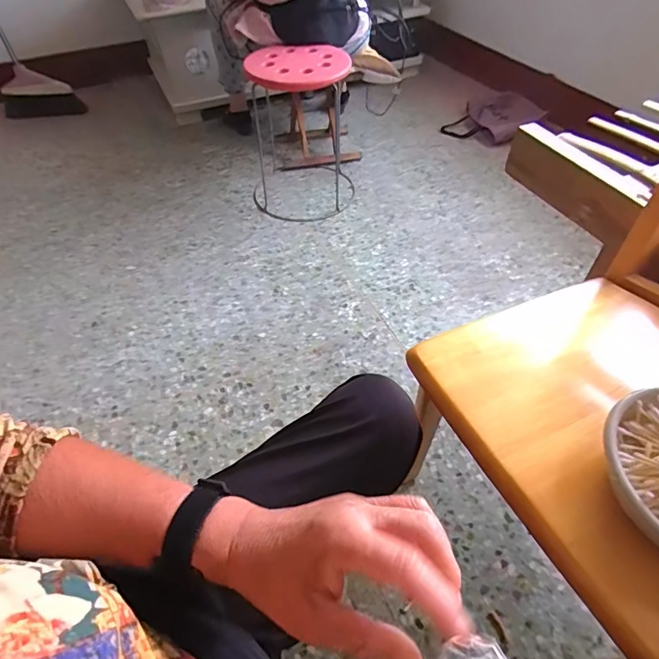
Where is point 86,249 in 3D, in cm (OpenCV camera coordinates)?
(-77.0, -25.5, 140.6)

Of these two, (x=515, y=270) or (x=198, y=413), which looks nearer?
(x=198, y=413)

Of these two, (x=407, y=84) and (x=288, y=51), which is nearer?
(x=288, y=51)

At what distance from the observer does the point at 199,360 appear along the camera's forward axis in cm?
111.8

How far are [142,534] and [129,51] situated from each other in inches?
100.34

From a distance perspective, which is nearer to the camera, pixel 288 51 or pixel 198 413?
pixel 198 413

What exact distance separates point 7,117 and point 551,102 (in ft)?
7.874

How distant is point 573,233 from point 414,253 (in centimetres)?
52.4

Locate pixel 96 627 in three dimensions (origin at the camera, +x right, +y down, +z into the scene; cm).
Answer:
(-11.9, 15.3, 22.7)

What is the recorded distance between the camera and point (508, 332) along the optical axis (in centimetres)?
59.4

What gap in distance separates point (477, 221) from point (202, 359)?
1.001 meters

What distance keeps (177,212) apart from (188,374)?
2.357 ft

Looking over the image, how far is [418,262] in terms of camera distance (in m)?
1.357

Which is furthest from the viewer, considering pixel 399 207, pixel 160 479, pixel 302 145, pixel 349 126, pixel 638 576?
pixel 349 126

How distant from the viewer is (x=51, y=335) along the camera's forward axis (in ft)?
3.859

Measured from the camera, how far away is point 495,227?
4.857 feet

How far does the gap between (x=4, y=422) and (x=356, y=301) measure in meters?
0.999

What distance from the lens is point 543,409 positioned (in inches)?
20.86

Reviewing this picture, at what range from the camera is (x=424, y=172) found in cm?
175.0

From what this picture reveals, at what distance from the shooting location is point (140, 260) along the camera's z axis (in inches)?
54.74

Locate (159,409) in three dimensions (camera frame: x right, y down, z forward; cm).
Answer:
(-39.6, 18.6, 103.2)

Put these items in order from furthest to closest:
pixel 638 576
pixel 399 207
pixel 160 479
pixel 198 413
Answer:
1. pixel 399 207
2. pixel 198 413
3. pixel 638 576
4. pixel 160 479

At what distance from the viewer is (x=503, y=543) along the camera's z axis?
82.8 cm
